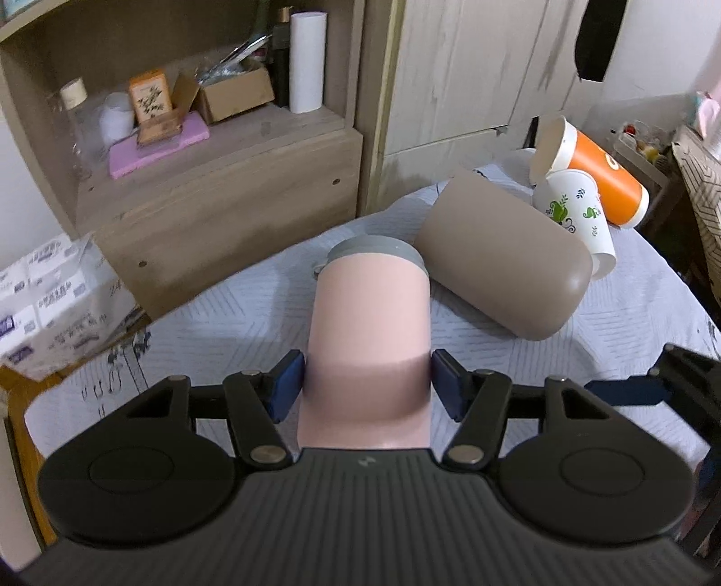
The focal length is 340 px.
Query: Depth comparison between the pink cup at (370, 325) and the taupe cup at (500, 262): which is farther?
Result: The taupe cup.
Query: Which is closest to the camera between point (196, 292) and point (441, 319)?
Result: Point (441, 319).
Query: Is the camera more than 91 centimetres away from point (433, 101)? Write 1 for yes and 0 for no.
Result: 0
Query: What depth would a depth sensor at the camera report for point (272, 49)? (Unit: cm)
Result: Around 46 centimetres.
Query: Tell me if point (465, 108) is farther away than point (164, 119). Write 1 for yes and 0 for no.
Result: 1
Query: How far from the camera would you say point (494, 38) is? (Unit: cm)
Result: Around 46 centimetres.
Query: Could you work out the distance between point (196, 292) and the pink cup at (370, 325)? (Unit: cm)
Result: Around 50 centimetres.
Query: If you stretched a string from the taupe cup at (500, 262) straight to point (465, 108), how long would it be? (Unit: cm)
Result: Around 52 centimetres.
